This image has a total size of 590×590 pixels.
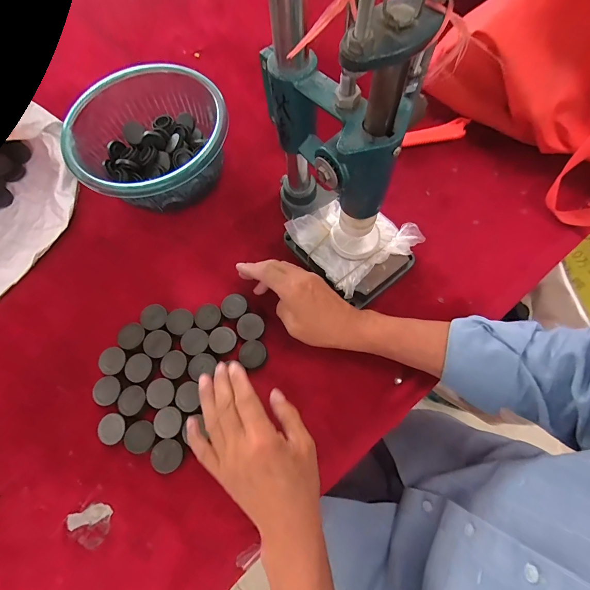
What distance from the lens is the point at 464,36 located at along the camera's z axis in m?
0.18

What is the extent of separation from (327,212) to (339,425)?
0.859 feet

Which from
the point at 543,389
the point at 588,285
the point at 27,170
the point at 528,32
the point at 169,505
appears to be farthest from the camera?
the point at 588,285

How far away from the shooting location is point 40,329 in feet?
1.37

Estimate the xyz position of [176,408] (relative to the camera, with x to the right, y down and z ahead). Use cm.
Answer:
(-13.4, 12.8, 36.5)

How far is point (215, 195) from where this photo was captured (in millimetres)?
469

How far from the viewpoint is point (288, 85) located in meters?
0.28

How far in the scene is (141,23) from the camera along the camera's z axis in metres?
0.62

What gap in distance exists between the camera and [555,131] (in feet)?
1.40

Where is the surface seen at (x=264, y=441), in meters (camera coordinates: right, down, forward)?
(-0.026, 0.126, 0.277)

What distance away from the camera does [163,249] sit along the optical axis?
0.46 metres

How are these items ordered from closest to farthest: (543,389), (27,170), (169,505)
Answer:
(543,389), (169,505), (27,170)

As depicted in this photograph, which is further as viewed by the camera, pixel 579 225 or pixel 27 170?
pixel 27 170

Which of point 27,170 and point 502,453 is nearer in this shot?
point 502,453

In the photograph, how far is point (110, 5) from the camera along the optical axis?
656mm

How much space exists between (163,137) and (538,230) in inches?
21.62

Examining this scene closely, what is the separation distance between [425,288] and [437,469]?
26.3 cm

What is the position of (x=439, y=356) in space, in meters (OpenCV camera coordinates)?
(0.151, 0.064, 0.337)

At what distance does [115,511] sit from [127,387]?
127 mm

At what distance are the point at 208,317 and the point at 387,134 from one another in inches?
11.00

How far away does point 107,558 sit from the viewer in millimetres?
332

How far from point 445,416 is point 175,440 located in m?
0.41

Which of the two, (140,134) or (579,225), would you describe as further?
(140,134)
